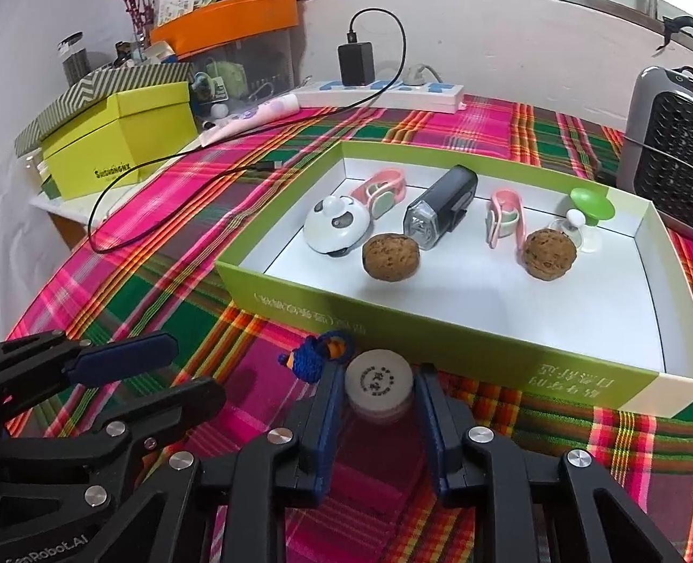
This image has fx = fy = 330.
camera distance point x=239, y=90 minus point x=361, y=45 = 0.11 meters
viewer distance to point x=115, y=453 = 0.07 meters
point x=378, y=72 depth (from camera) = 0.53 meters
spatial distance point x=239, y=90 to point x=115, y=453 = 0.58 meters
